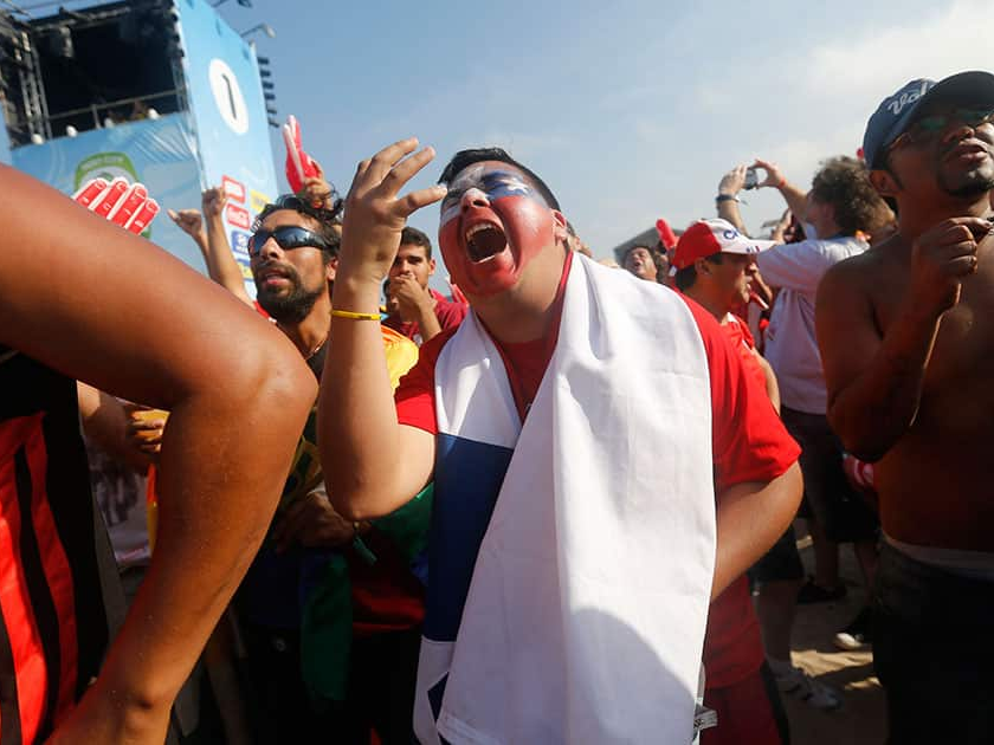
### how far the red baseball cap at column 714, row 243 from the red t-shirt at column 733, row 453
about 118.1cm

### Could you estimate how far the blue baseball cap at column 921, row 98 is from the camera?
about 123.5cm

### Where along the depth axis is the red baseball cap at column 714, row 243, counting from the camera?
about 209.8cm

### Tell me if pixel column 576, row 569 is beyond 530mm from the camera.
yes

